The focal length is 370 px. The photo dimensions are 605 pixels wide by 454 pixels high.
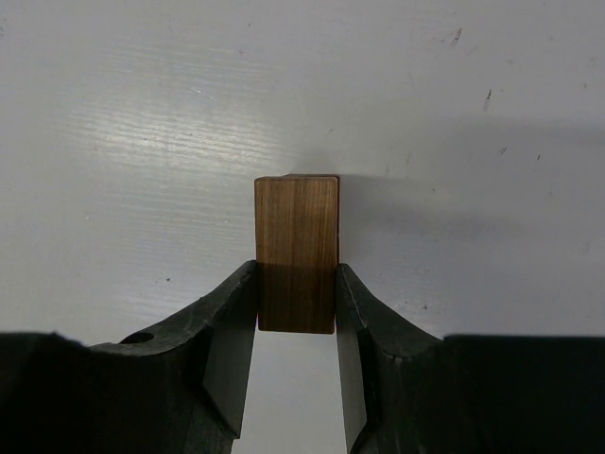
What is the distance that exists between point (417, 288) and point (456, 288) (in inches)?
0.90

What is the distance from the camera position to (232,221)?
0.722ft

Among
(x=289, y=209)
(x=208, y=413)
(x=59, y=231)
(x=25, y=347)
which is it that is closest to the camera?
(x=25, y=347)

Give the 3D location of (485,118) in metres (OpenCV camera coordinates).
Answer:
(0.095, -0.058, 0.202)

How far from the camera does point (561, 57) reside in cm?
19.4

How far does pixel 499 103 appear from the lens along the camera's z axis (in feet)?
0.655

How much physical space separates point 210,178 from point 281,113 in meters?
0.055

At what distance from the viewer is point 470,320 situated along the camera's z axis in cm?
22.2

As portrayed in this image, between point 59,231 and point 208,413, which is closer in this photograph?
point 208,413

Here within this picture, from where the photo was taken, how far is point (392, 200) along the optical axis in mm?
213

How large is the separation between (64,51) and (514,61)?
0.249 meters

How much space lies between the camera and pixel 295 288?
140 mm

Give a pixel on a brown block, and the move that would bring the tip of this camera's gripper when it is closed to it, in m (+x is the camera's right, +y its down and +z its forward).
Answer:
(296, 232), offset (0.001, -0.016, -0.013)

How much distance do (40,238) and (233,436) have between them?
0.667 feet

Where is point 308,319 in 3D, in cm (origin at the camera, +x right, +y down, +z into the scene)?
(-0.1, 3.7, 14.3)

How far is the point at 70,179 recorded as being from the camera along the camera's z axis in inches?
8.72

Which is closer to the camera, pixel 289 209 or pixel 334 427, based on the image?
pixel 289 209

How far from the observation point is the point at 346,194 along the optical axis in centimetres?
21.4
